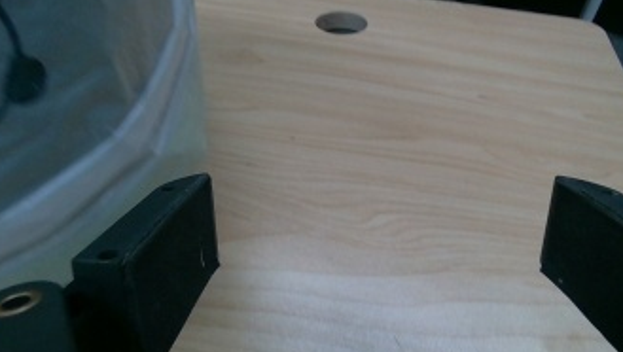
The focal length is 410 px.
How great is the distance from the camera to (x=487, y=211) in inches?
8.79

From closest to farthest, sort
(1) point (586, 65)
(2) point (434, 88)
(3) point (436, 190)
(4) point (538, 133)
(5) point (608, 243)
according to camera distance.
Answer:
(5) point (608, 243)
(3) point (436, 190)
(4) point (538, 133)
(2) point (434, 88)
(1) point (586, 65)

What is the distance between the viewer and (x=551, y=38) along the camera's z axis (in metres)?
0.37

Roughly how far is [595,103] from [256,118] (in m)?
0.25

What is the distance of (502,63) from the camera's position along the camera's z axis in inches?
13.17

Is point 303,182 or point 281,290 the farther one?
point 303,182

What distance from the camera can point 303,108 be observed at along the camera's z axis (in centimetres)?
29.2

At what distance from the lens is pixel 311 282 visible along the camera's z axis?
0.20 metres

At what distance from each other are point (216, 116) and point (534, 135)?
0.22 m

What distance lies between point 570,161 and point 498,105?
0.07 meters

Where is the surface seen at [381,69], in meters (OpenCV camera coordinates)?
(0.057, -0.087, 0.329)

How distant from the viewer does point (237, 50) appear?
351 millimetres

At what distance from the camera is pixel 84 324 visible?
6.3cm

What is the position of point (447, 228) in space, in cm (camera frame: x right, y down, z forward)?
(7.3, 2.8, 21.6)

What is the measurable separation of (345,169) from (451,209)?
66 millimetres

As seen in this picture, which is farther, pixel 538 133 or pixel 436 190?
pixel 538 133

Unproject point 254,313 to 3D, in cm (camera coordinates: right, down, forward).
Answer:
(-2.5, 6.1, 18.6)

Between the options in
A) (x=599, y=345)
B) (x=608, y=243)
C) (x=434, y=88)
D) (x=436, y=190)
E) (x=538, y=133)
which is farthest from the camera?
(x=434, y=88)

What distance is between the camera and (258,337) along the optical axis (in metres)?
0.18

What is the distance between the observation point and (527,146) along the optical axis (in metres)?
0.26

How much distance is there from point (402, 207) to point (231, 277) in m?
0.10

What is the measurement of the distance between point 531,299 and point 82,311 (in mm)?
187

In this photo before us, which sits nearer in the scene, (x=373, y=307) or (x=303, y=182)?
(x=373, y=307)
